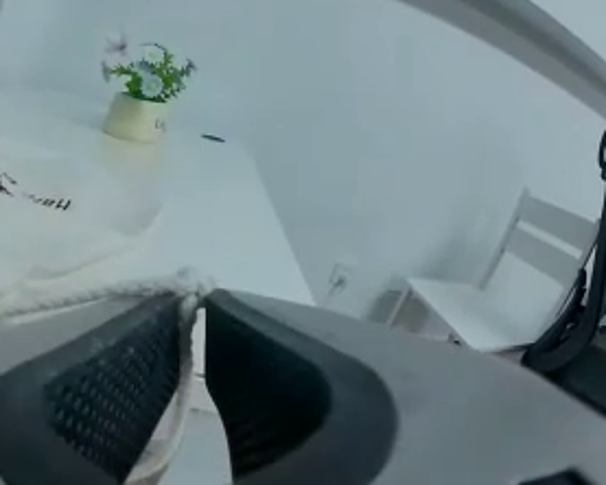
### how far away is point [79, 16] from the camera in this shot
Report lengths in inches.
25.3 inches.

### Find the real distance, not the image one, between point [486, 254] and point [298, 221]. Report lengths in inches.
36.7 inches.

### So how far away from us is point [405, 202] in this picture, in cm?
126.7 centimeters.

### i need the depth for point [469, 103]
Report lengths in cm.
118.2 centimeters.

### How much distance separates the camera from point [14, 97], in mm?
470 millimeters.

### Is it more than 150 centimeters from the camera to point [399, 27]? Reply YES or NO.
NO.

